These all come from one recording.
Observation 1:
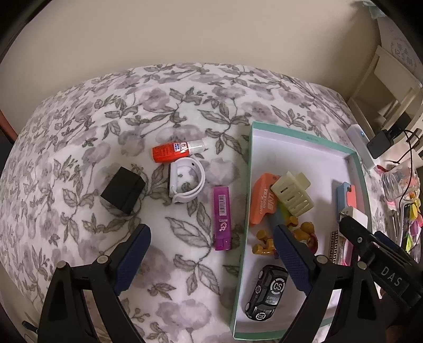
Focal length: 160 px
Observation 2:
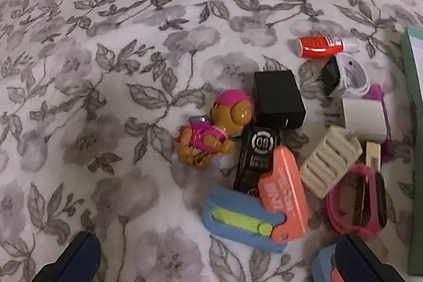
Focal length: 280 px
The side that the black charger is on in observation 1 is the left.
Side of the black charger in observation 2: right.
